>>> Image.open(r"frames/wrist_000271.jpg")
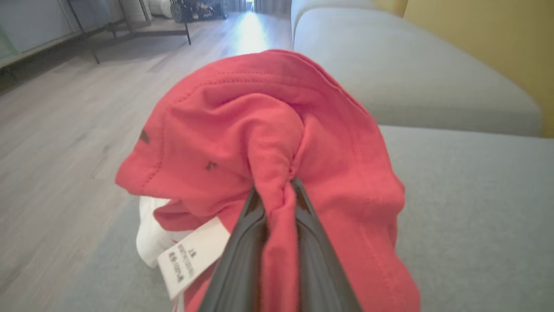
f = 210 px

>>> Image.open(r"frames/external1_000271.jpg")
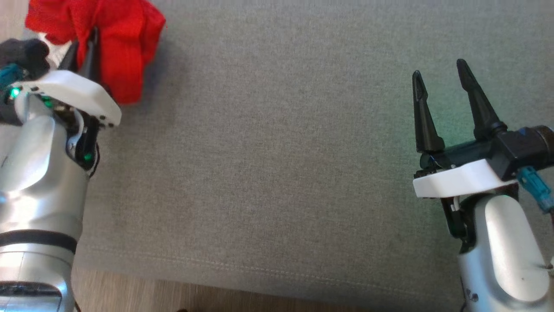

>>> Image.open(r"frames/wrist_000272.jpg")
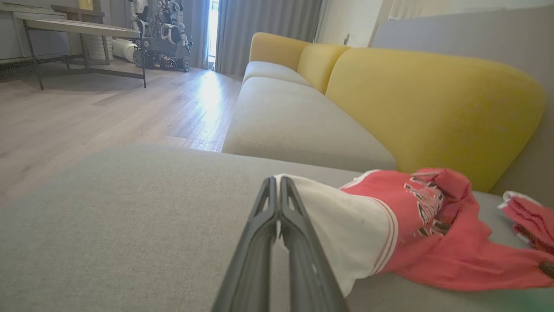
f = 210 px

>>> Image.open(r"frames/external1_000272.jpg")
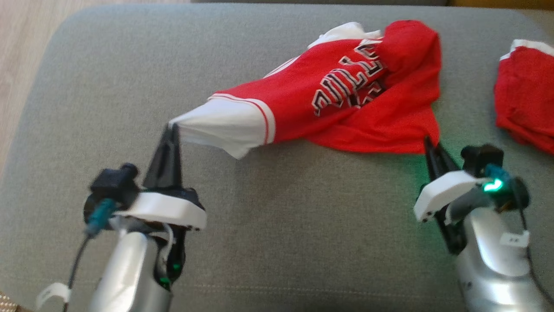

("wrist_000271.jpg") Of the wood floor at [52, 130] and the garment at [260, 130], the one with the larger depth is the wood floor.
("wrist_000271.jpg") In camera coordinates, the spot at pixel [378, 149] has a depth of 11.5 cm.
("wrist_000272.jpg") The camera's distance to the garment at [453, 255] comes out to 24.7 cm.
